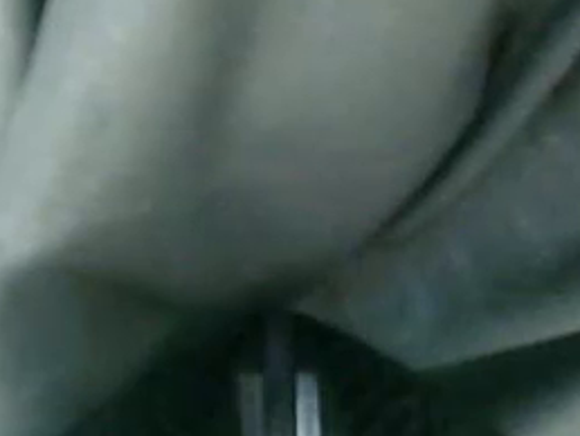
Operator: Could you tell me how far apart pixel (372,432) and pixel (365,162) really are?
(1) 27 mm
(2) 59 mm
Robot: (1)
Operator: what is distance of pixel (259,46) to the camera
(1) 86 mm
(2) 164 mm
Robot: (1)
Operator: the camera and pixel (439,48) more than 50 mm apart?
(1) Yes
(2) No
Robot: (1)
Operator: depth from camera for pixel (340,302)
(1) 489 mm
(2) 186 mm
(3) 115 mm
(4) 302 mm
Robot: (3)
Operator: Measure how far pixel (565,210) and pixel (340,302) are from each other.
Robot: 27 mm.
